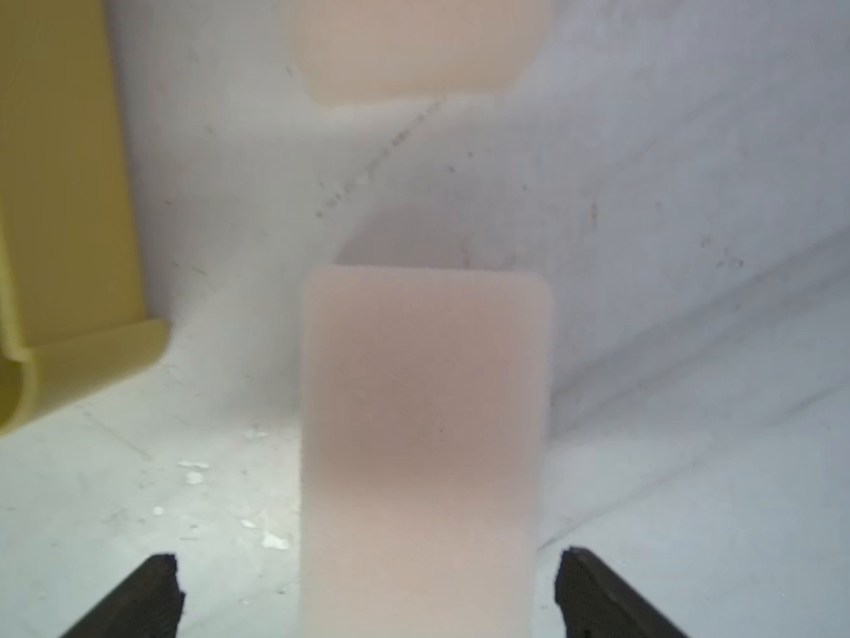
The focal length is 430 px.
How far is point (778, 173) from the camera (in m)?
0.137
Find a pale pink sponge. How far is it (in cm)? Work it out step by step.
Pixel: (400, 25)
Endpoints: (292, 30), (548, 30)
Apparent span = 548 - 292 = 256 px
True span ≈ 8.2 cm
Depth = focal length * true span / apparent span = 430 * 8.2 / 256 = 13.8 cm
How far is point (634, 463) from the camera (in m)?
0.148
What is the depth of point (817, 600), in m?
0.150
